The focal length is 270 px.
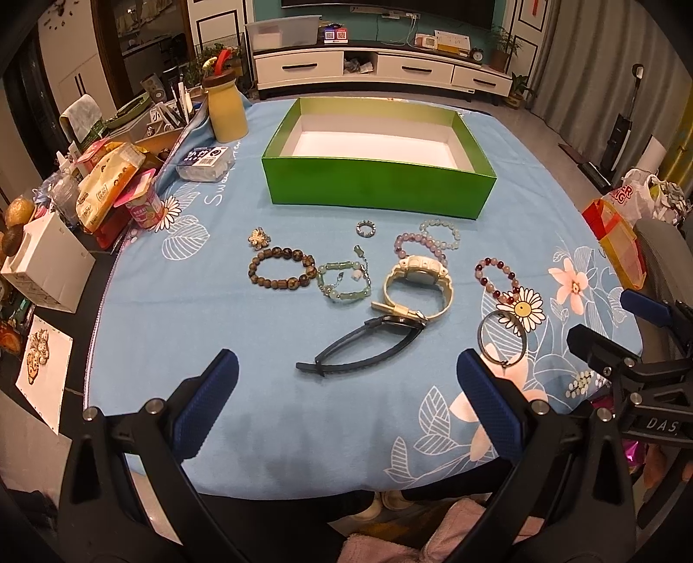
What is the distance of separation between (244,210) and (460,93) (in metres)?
2.210

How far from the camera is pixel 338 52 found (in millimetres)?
1318

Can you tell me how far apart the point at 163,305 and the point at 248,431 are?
16.8cm

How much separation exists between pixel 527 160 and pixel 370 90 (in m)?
1.661

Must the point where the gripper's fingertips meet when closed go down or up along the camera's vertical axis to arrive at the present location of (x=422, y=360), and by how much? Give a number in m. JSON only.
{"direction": "down", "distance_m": 0.043}

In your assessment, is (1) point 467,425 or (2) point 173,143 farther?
(2) point 173,143

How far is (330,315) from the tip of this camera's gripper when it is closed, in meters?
0.120

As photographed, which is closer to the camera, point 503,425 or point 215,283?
point 503,425

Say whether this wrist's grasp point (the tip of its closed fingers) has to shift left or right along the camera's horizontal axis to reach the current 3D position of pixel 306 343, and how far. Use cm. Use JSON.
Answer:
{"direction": "left", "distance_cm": 3.6}

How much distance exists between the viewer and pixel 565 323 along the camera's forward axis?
9.53 inches

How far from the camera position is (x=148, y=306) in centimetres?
24.4

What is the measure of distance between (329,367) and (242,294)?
0.117 meters

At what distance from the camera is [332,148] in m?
0.401

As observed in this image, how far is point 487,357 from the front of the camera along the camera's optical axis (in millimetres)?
224

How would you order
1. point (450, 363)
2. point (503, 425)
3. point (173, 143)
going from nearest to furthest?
point (503, 425)
point (450, 363)
point (173, 143)

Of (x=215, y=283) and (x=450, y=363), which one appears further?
(x=215, y=283)

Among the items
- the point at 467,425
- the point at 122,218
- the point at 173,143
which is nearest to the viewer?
the point at 467,425

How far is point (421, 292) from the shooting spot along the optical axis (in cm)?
26.4

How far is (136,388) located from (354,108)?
0.503 m

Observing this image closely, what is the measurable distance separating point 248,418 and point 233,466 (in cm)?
4.9

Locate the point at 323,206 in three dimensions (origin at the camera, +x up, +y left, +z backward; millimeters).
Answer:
(86, 29, -328)

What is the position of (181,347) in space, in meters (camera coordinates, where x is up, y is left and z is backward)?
(-0.073, 0.166, -0.223)

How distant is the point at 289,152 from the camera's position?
1.213ft

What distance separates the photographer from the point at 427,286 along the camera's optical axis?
0.880ft

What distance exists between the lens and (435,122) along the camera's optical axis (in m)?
0.395

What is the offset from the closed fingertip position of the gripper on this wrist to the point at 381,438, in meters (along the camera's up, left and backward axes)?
(-0.100, -0.029, -0.057)

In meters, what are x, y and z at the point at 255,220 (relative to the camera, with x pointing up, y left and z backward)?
(0.067, 0.113, -0.314)
